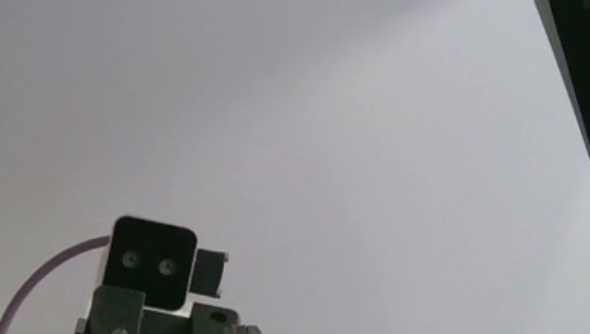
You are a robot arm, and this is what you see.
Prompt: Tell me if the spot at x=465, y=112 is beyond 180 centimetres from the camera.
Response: No

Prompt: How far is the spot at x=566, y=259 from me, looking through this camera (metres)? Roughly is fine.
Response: 0.87 metres

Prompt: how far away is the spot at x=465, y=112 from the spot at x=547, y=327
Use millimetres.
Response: 292 millimetres

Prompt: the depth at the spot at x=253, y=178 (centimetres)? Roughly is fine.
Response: 82 centimetres

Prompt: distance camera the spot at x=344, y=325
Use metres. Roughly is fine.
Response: 0.80 metres

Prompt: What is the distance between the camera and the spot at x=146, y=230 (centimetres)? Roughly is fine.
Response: 31 centimetres

